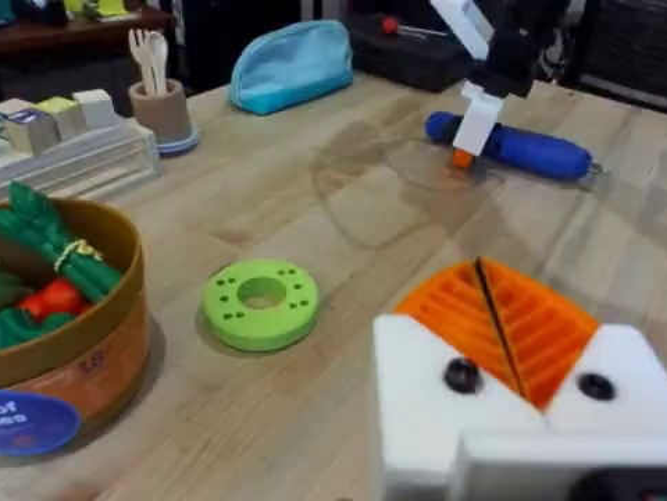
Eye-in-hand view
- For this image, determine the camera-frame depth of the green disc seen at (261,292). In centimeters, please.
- I'd say 40.6 centimeters.
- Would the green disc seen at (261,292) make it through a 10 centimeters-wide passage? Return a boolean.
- True
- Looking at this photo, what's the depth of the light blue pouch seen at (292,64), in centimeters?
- The depth is 71.5 centimeters.
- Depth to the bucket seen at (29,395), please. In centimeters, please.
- The bucket seen at (29,395) sits about 25.1 centimeters away.
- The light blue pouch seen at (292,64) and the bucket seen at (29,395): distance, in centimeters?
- The distance is about 58.0 centimeters.
